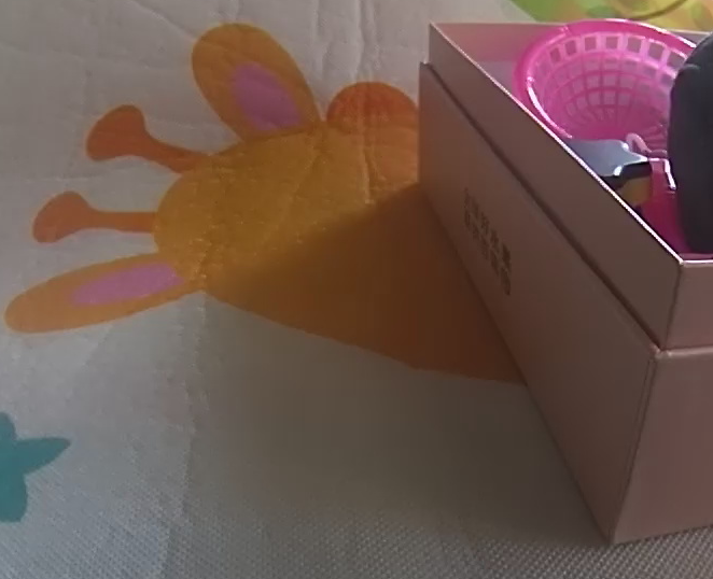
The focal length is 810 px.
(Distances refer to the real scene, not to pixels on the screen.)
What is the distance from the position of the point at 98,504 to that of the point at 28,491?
0.020 metres

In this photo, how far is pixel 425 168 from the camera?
31.3cm

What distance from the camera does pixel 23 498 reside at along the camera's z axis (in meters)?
0.181

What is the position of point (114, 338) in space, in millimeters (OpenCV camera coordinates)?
(-75, 14, 241)

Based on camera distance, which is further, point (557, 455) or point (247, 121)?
point (247, 121)

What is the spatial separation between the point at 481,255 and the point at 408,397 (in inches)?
2.19

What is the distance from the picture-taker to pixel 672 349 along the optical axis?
0.452 feet

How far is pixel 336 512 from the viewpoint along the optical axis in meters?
0.176

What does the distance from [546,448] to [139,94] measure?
24.1 centimetres

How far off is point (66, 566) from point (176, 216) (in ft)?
0.557

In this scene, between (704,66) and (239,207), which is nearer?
(704,66)

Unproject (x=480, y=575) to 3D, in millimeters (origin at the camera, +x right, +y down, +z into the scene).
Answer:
(26, 59, 158)

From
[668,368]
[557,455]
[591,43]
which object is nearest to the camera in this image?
[668,368]

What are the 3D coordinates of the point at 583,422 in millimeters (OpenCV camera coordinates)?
(50, 29, 173)

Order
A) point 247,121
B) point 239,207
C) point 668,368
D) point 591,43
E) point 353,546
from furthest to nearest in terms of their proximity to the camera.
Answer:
point 247,121
point 239,207
point 591,43
point 353,546
point 668,368

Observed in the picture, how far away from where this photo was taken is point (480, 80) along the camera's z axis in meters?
0.232

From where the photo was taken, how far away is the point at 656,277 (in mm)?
138

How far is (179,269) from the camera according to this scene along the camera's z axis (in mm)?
275

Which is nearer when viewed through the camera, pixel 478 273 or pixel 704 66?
pixel 704 66

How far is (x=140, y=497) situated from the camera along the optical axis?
0.181 metres

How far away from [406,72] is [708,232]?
0.653 ft

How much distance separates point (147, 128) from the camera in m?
0.336

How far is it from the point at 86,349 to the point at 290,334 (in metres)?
0.063
